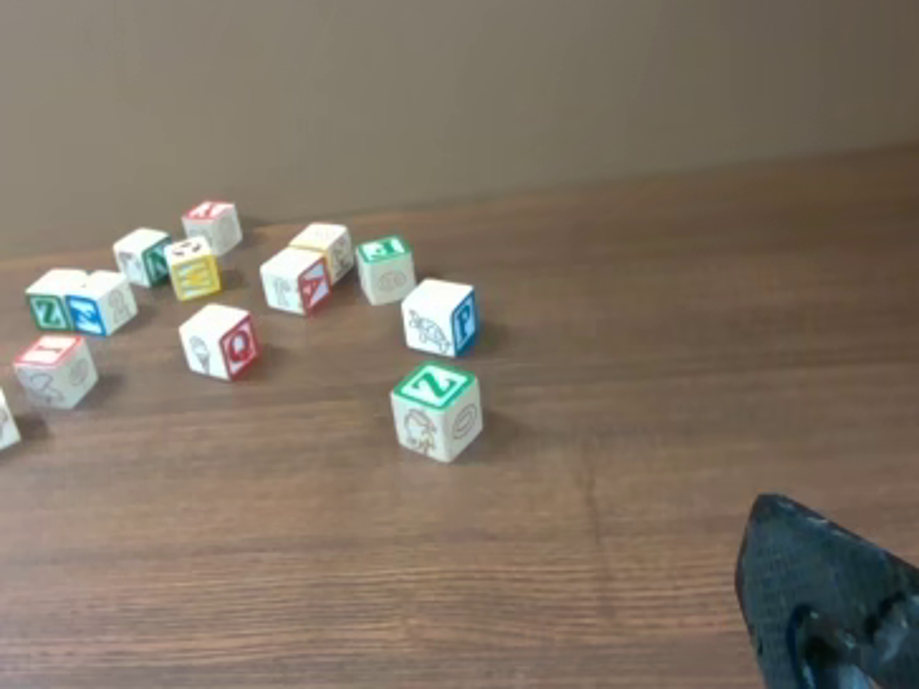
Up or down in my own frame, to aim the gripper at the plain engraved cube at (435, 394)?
down
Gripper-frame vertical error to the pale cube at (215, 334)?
down 169 millimeters
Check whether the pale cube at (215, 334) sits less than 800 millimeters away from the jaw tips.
yep
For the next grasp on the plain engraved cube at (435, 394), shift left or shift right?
right
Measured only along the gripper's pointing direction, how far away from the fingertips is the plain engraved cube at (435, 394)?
237 millimeters
